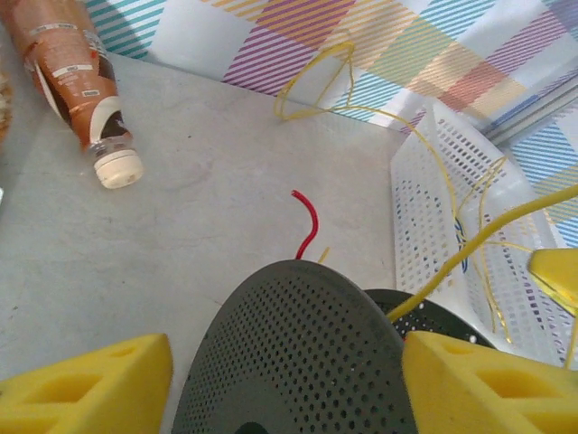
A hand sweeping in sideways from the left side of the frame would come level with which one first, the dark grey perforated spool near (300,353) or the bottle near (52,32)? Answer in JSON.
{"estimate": "the bottle"}
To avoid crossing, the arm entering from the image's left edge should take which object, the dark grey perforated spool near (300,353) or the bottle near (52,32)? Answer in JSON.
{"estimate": "the bottle"}
